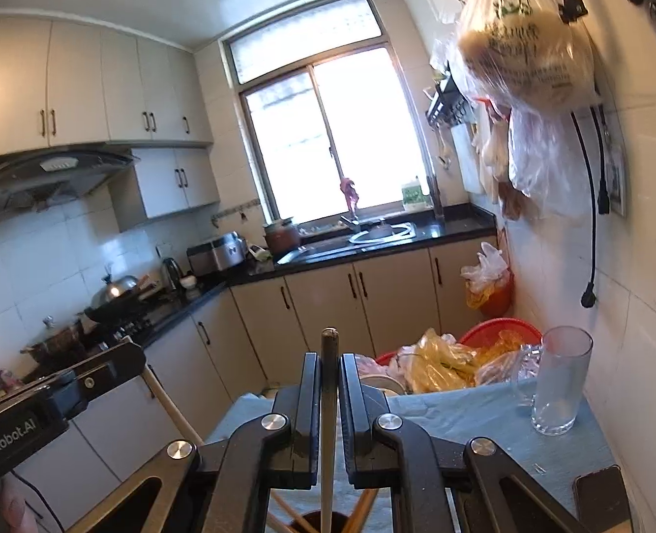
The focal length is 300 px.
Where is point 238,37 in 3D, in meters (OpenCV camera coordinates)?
(-0.686, -1.812, 1.785)

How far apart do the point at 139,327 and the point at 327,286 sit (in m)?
0.94

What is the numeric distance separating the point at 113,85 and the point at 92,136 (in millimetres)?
371

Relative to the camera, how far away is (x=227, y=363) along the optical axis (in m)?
1.50

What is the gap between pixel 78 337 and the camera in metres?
0.87

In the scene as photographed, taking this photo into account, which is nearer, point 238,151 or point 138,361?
point 138,361

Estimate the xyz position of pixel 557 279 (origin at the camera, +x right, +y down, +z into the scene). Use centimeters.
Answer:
(61.6, 2.3, 63.8)

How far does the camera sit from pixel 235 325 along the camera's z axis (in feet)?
5.35

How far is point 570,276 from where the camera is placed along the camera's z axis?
56.1 centimetres

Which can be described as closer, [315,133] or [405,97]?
[405,97]

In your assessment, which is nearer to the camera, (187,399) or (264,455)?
(264,455)

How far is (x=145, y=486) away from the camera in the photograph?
0.158ft

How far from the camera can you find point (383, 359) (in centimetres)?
93.6

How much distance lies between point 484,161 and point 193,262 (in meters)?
1.55

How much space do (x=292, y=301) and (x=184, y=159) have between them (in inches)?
47.26

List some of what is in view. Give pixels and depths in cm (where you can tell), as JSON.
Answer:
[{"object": "cloth-covered table", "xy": [477, 417], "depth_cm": 40.4}, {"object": "dark-tipped chopstick", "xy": [328, 436]}, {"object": "phone", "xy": [605, 505]}, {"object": "glass mug", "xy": [558, 380]}]

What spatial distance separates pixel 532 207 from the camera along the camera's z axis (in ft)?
2.42

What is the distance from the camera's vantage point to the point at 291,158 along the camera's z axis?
2025mm
